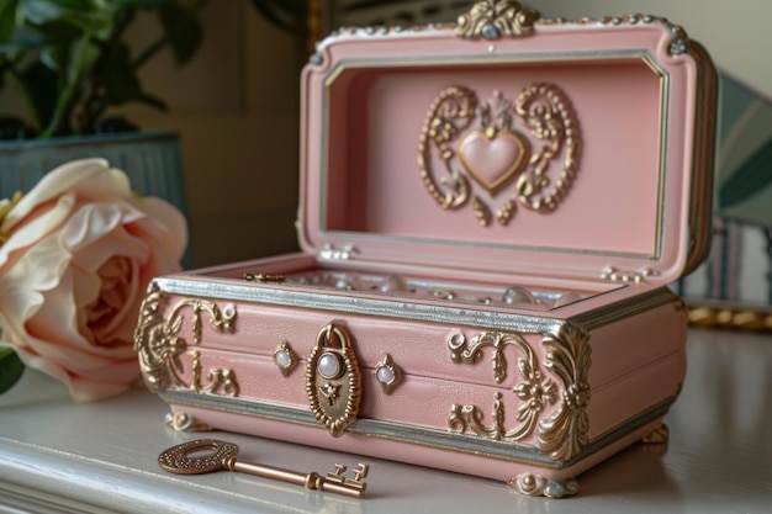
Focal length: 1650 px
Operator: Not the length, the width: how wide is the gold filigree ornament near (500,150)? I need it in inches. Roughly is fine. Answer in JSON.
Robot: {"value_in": 3}
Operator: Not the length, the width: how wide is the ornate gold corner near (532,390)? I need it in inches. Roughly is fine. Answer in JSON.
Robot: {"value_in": 2}
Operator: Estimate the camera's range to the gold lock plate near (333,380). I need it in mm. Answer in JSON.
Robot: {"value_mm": 586}
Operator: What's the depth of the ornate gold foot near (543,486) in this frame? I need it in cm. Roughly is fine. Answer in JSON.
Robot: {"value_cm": 56}
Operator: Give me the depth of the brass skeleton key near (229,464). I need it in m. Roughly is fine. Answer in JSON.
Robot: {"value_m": 0.58}
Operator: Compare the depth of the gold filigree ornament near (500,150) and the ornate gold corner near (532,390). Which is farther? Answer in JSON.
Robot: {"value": "gold filigree ornament"}
